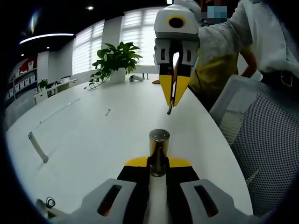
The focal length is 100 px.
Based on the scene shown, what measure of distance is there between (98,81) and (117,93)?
0.223 meters

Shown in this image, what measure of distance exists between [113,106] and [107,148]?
0.613 ft

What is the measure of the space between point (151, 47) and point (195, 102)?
88.41 inches

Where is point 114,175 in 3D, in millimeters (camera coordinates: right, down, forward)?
(-56, 82, 104)

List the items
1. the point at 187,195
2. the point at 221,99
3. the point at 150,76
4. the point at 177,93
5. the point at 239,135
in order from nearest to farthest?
the point at 187,195 → the point at 177,93 → the point at 239,135 → the point at 221,99 → the point at 150,76

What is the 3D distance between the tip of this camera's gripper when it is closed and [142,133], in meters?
0.084

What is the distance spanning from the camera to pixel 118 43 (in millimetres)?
1965

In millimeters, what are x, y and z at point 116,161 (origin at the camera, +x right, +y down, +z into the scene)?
(-60, 71, 125)

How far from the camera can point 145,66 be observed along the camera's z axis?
218.1 cm

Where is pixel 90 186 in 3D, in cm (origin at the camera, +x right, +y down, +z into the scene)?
(-8.5, 9.3, 7.9)

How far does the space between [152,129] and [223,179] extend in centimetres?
16.7

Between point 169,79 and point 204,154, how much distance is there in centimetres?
13.7

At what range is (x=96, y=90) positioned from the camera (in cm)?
53.3

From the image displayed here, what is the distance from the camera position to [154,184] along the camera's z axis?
0.098 metres

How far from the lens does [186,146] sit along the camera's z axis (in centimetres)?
16.2

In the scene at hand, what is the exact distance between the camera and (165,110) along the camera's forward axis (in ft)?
0.973

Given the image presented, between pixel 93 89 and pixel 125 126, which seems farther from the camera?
pixel 93 89

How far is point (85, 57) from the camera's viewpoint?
90.80 inches

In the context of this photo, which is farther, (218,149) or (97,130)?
(97,130)

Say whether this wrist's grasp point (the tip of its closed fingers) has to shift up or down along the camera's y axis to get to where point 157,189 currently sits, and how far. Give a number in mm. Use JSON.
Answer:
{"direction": "down", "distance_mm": 32}

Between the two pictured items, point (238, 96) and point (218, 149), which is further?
point (238, 96)

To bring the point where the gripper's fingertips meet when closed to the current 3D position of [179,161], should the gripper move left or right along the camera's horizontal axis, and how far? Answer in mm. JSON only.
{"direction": "right", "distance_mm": 20}

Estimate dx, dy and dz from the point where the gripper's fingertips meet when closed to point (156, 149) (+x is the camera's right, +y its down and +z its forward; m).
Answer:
(-0.003, -0.024, -0.024)

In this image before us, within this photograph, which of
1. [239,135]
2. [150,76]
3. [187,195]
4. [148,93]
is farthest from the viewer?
[150,76]

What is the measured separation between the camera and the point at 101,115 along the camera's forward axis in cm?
24.9

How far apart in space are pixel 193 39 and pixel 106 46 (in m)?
2.974

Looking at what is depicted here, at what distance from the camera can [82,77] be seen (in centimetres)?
260.9
